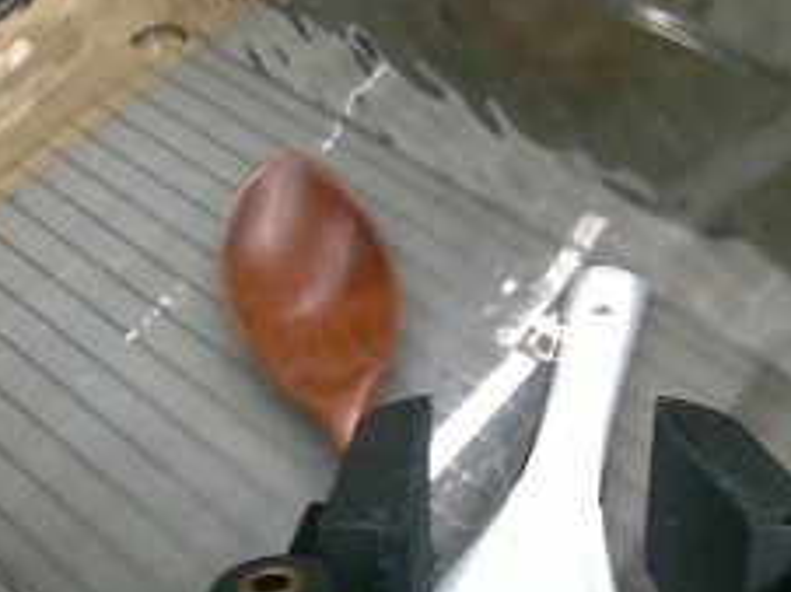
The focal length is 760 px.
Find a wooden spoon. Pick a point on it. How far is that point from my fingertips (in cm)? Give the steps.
Where the fingertips would meet: at (540, 463), depth: about 11.4 cm
Wooden spoon: at (302, 264), depth: about 18.0 cm
Ahead = object depth - fingertip depth = 18.0 - 11.4 = 6.6 cm
Right of the fingertips: about -5.1 cm
Down from the fingertips: about -4.3 cm
Total distance = sqrt(ahead^2 + right^2 + down^2) = sqrt(6.6^2 + (-5.1)^2 + (-4.3)^2) = 9.4 cm
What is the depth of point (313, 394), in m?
0.174
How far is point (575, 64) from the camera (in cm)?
16.2
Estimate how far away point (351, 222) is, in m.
0.185
